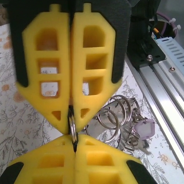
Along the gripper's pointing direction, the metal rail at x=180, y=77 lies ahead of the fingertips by 23cm.
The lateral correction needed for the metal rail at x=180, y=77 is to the right.
